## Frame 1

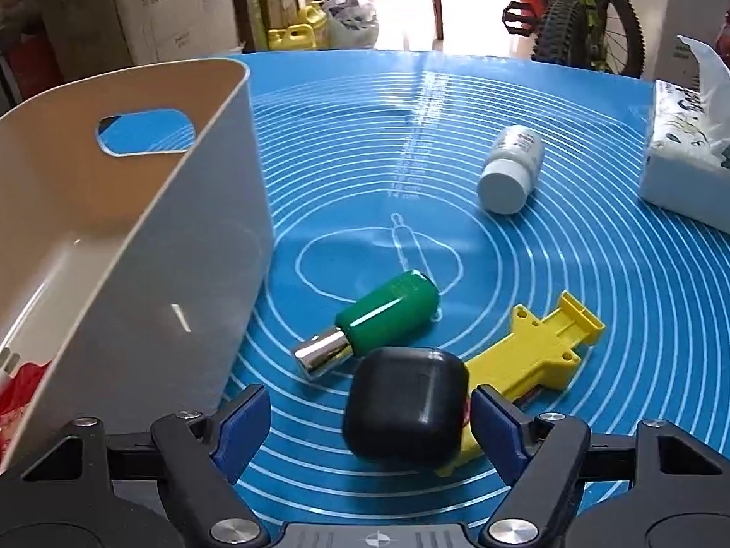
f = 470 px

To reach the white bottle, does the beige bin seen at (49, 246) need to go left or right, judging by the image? right
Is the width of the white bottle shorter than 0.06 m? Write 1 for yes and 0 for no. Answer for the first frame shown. 1
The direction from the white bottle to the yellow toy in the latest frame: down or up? down
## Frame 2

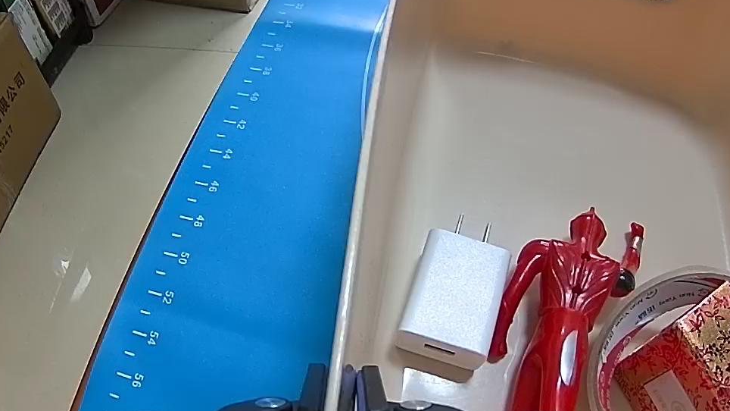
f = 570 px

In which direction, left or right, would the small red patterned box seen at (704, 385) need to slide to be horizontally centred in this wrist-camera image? left
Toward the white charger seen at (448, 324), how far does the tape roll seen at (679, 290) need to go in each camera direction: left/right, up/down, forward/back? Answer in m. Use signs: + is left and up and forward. +0.092, -0.012, +0.014
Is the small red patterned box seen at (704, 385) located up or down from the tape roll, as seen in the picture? down
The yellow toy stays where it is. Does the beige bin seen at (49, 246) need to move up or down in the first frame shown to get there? down
